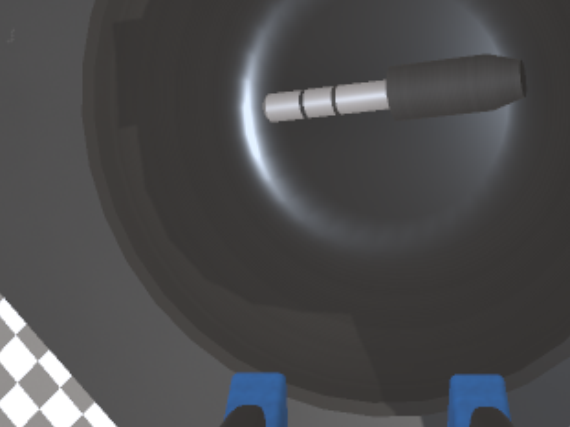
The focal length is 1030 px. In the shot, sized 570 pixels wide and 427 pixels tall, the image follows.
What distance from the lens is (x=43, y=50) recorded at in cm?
26.4

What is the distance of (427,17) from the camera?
223 millimetres

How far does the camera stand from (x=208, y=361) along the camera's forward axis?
26.0 cm

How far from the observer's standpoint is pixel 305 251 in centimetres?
23.9

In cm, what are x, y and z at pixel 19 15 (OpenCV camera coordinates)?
(-6.7, -5.0, 26.5)

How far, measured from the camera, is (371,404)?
0.215 meters

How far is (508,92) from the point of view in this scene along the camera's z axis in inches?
8.23

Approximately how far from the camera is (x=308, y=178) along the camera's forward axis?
23.9 centimetres

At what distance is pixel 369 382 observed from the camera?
0.722 ft
